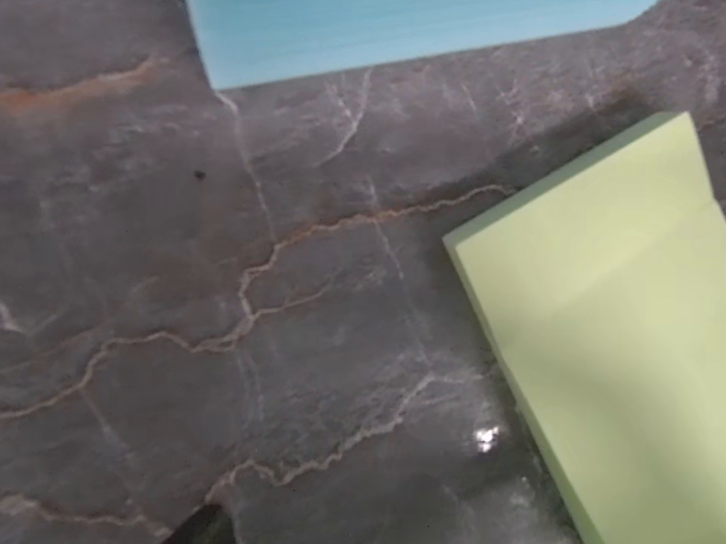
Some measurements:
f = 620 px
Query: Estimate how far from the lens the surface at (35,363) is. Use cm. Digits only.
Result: 10.5
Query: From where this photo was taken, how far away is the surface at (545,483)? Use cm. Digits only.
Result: 12.2
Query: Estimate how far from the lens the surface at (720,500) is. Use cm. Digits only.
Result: 9.8
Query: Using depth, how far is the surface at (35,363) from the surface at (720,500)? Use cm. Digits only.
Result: 11.0
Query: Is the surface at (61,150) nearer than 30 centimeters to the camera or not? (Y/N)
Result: Y
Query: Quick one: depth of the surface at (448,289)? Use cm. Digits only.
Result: 11.4
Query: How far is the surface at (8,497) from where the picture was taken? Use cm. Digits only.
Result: 10.7
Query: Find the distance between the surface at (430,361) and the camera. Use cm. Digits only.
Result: 11.5
